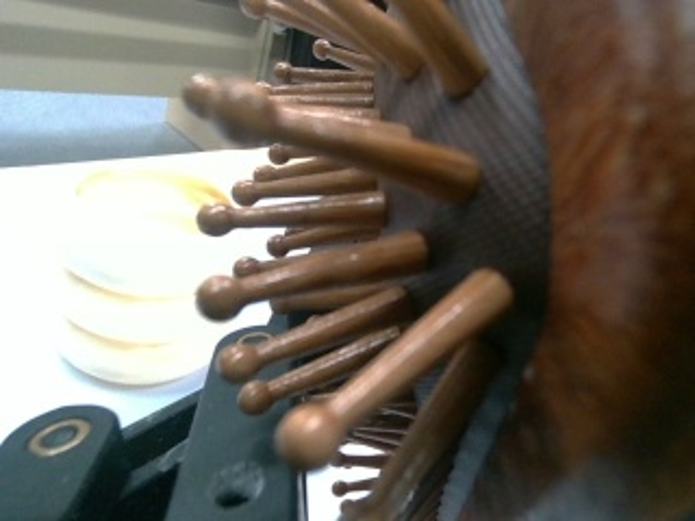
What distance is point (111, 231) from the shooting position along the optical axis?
0.231 metres

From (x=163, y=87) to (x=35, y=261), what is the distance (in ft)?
4.707

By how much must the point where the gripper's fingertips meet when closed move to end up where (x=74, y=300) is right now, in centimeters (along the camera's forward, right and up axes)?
(14.0, -15.8, -1.3)

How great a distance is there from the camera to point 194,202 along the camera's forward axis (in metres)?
0.292

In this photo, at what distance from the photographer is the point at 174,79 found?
1613 millimetres

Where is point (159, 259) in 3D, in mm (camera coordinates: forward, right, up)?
(235, -89, 0)

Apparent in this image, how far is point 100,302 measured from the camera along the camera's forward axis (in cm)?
24.6

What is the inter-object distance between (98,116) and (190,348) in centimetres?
206.8

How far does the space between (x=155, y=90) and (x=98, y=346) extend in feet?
5.039

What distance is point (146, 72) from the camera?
154.3 centimetres

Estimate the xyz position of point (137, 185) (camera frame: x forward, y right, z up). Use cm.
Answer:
(29.0, -12.3, 4.4)

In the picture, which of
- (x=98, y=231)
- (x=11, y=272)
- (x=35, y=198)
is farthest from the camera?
(x=35, y=198)

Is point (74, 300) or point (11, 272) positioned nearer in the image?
point (74, 300)

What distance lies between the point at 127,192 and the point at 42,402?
12.1 centimetres

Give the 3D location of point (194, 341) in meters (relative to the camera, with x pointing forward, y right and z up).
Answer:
(0.283, -0.088, -0.047)

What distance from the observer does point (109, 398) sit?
271mm

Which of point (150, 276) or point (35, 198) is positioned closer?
point (150, 276)

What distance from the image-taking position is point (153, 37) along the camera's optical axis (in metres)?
1.501

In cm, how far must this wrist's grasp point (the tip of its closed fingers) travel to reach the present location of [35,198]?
41.7

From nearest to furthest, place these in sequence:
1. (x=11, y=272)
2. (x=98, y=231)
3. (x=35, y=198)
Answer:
(x=98, y=231)
(x=11, y=272)
(x=35, y=198)

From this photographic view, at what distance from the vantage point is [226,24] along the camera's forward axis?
5.361 feet

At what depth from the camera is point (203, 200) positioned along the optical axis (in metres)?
0.292

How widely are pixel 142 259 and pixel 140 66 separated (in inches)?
59.95

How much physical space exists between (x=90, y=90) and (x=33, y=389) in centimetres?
145.8
